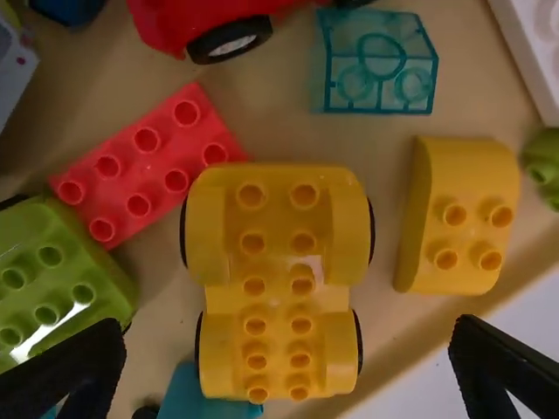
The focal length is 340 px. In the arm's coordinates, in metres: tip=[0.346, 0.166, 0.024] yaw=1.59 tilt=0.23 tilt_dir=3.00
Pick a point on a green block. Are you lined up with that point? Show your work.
Green block: pixel (57, 279)
Where the gripper would land: (285, 295)
Gap right in the image ≈ -0.078 m
Gap up in the image ≈ 0.007 m
Image right, in the arm's axes = (cos(yaw), sin(yaw)) = (cos(1.59), sin(1.59)) = (-0.019, 1.000)
Image up, in the arm's axes = (-sin(yaw), cos(yaw)) = (-1.000, -0.019)
Move = gap right × image right + gap up × image up = -0.078 × (-0.019, 1.000) + 0.007 × (-1.000, -0.019) = (-0.006, -0.078) m
Target = tip + move = (0.346, 0.166) + (-0.006, -0.078) = (0.340, 0.088) m
Distance to move = √((-0.006)² + (-0.078)²) = 0.078 m
Lined up (within 0.02 m)? 0.078 ≥ 0.02, so no
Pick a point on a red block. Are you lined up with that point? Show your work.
Red block: pixel (149, 161)
Where the gripper would land: (285, 295)
Gap right in the image ≈ -0.046 m
Gap up in the image ≈ 0.046 m
Image right, in the arm's axes = (cos(yaw), sin(yaw)) = (cos(1.59), sin(1.59)) = (-0.019, 1.000)
Image up, in the arm's axes = (-sin(yaw), cos(yaw)) = (-1.000, -0.019)
Move = gap right × image right + gap up × image up = -0.046 × (-0.019, 1.000) + 0.046 × (-1.000, -0.019) = (-0.045, -0.047) m
Target = tip + move = (0.346, 0.166) + (-0.045, -0.047) = (0.301, 0.119) m
Distance to move = √((-0.045)² + (-0.047)²) = 0.065 m
Lined up (within 0.02 m)? 0.065 ≥ 0.02, so no
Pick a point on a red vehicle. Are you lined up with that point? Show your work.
Red vehicle: pixel (196, 26)
Where the gripper would land: (285, 295)
Gap right in the image ≈ -0.023 m
Gap up in the image ≈ 0.082 m
Image right, in the arm's axes = (cos(yaw), sin(yaw)) = (cos(1.59), sin(1.59)) = (-0.019, 1.000)
Image up, in the arm's axes = (-sin(yaw), cos(yaw)) = (-1.000, -0.019)
Move = gap right × image right + gap up × image up = -0.023 × (-0.019, 1.000) + 0.082 × (-1.000, -0.019) = (-0.082, -0.025) m
Target = tip + move = (0.346, 0.166) + (-0.082, -0.025) = (0.264, 0.141) m
Distance to move = √((-0.082)² + (-0.025)²) = 0.086 m
Lined up (within 0.02 m)? 0.086 ≥ 0.02, so no
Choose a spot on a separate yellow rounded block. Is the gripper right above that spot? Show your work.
Separate yellow rounded block: pixel (471, 214)
Where the gripper would land: (285, 295)
Gap right in the image ≈ 0.065 m
Gap up in the image ≈ 0.027 m
Image right, in the arm's axes = (cos(yaw), sin(yaw)) = (cos(1.59), sin(1.59)) = (-0.019, 1.000)
Image up, in the arm's axes = (-sin(yaw), cos(yaw)) = (-1.000, -0.019)
Move = gap right × image right + gap up × image up = 0.065 × (-0.019, 1.000) + 0.027 × (-1.000, -0.019) = (-0.028, 0.064) m
Target = tip + move = (0.346, 0.166) + (-0.028, 0.064) = (0.318, 0.230) m
Distance to move = √((-0.028)² + 0.064²) = 0.070 m
Lined up (within 0.02 m)? 0.070 ≥ 0.02, so no
